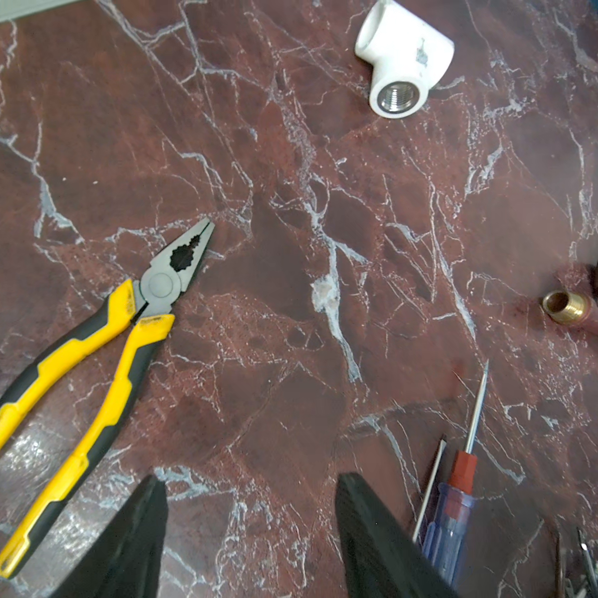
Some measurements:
The forward offset of the screwdriver from the gripper's fingertips along the tool axis is 6.1 centimetres.
Lining the jaws up with the screwdriver requires a translation of 12.2 centimetres right and 12.2 centimetres down.
